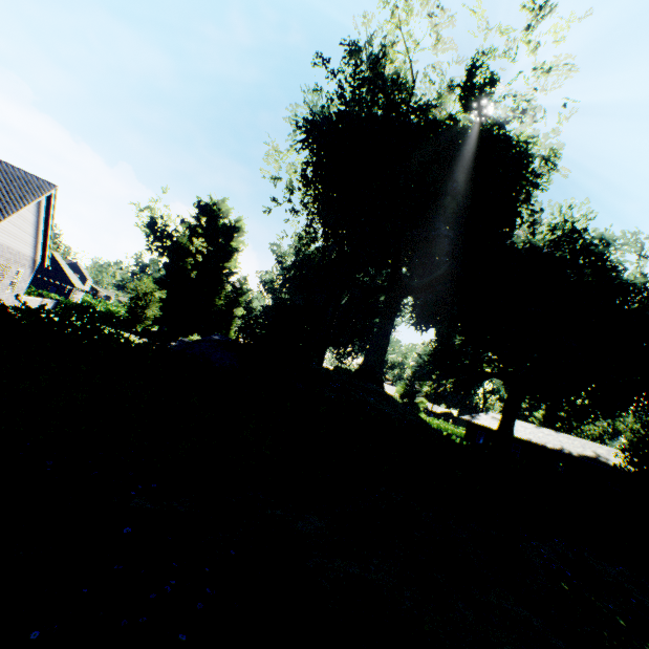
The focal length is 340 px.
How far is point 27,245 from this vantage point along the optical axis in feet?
67.8

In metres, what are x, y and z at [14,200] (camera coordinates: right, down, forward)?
(-15.68, -6.25, 17.07)

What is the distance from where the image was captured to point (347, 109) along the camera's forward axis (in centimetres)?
3102

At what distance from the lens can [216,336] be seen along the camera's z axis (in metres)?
26.1

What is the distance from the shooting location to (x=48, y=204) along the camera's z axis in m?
20.6

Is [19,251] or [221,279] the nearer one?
[19,251]

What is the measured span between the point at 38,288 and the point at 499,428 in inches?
2834

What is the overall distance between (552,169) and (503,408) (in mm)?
25516

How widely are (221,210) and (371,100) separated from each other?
132 feet

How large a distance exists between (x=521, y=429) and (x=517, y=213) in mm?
30851

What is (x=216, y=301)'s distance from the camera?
177ft

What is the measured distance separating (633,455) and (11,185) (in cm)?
4015

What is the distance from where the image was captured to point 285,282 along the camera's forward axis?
58504mm

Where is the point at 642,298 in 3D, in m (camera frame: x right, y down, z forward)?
(27.35, -2.27, 28.62)

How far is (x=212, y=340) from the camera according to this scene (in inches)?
965

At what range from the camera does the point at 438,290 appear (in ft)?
106

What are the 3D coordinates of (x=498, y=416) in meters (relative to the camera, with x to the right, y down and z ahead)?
(25.35, 13.43, 48.75)

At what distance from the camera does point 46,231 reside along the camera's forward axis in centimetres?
2195

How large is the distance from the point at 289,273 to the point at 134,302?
42.3 meters

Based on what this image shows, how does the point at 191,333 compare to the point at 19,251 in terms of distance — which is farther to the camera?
the point at 191,333
